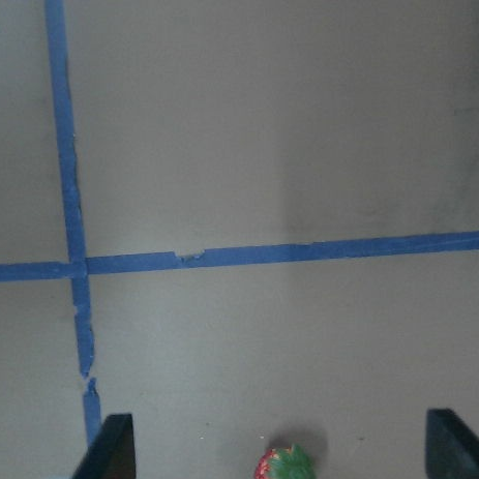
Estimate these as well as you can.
> From the tips of the fingers, how far is it to the plump red strawberry @ (283, 473)? Measure in cm. Number only.
10.4
